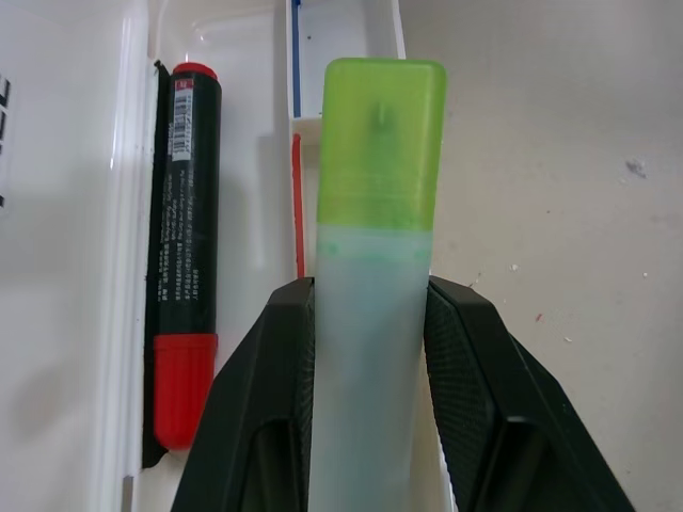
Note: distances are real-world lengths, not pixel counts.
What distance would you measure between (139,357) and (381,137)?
3.90 inches

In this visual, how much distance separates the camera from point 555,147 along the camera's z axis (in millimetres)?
138

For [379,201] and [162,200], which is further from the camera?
[162,200]

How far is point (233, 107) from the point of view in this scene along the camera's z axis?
0.158m

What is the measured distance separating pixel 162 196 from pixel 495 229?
0.107 metres

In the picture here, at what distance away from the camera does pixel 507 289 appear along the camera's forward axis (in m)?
0.125

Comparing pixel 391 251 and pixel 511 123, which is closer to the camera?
pixel 391 251

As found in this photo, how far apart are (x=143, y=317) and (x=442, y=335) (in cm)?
9.5

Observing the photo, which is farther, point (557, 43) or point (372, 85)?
point (557, 43)

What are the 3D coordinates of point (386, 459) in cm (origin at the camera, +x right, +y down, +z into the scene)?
(1.0, 4.6, 9.5)

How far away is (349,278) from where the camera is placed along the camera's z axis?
0.092 meters

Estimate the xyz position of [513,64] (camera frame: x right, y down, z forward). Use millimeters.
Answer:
(60, -68, 146)

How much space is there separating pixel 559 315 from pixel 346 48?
117 mm

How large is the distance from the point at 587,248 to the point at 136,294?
143 millimetres

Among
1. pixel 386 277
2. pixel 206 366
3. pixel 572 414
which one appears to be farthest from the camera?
pixel 206 366

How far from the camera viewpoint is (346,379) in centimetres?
9.3

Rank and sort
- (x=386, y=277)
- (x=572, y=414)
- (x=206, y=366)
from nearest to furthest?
(x=572, y=414)
(x=386, y=277)
(x=206, y=366)

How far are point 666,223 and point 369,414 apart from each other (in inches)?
4.34

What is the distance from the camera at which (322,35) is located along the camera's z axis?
0.158 m

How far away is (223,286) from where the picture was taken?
0.142 meters

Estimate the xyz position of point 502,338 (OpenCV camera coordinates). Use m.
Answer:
(0.027, 0.014, 0.070)

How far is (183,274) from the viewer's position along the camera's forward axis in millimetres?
130

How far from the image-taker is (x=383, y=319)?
0.091 m
